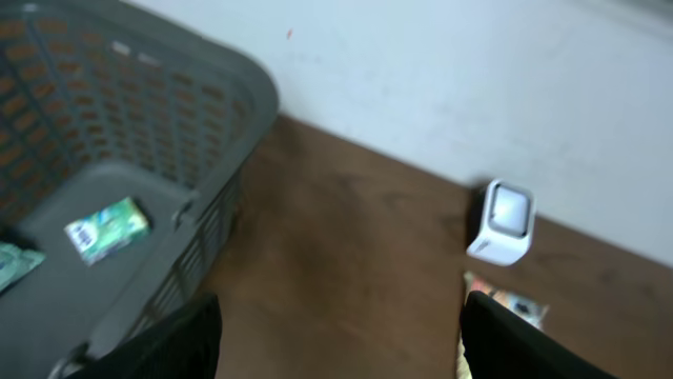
### Scanning this image right to left, as in Arabic, would you reach the basket at (139, 106) after or before the centre?
after

### To move the green packet at (108, 230) off the picture by the shortest route, should it be slid left or right?
left

